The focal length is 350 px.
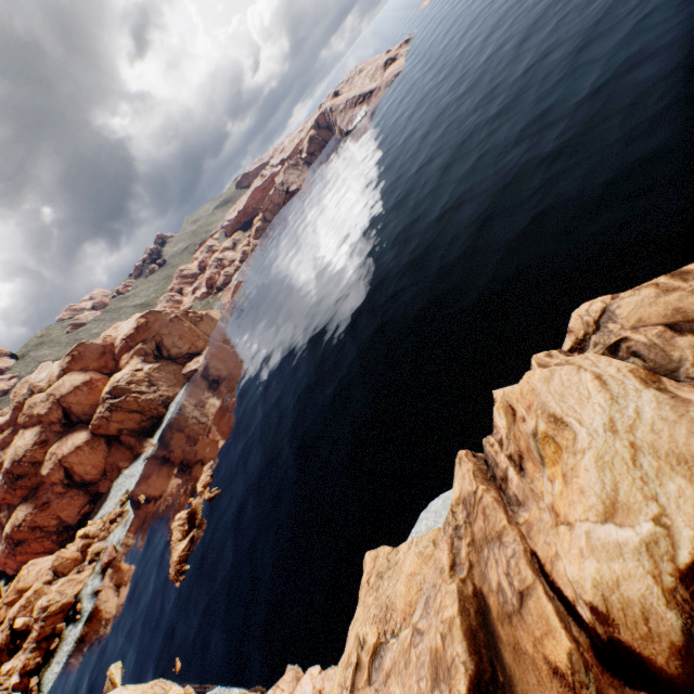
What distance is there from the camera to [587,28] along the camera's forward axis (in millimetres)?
46312

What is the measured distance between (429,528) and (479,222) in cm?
3287

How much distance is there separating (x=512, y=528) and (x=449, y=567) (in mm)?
2954

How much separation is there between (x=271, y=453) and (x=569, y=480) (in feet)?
140

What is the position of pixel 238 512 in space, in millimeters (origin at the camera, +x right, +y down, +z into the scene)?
(-13838, 20999, 44062)

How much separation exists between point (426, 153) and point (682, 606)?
7080 cm

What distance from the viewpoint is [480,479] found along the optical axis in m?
12.2

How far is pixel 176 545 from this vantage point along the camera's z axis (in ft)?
158

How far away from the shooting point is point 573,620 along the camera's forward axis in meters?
6.72

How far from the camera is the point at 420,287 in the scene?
41.8 m

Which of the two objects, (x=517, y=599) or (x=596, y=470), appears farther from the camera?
(x=517, y=599)

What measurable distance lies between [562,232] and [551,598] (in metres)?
31.7

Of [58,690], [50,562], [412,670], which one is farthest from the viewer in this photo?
[50,562]

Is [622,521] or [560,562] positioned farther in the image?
[560,562]

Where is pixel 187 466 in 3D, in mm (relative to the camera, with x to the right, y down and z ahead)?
(-30019, 22488, 65125)

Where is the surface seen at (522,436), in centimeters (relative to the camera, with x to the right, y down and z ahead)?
(511, 261, 1012)

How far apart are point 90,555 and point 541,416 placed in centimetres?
9151

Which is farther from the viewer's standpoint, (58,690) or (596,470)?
(58,690)

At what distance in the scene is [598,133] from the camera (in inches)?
1345

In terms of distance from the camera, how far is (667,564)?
18.4 feet

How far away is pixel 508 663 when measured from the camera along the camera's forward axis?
27.1ft

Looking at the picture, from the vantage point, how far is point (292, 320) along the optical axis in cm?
6681

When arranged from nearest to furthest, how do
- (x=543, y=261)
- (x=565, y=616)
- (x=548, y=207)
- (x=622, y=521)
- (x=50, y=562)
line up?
(x=622, y=521)
(x=565, y=616)
(x=543, y=261)
(x=548, y=207)
(x=50, y=562)
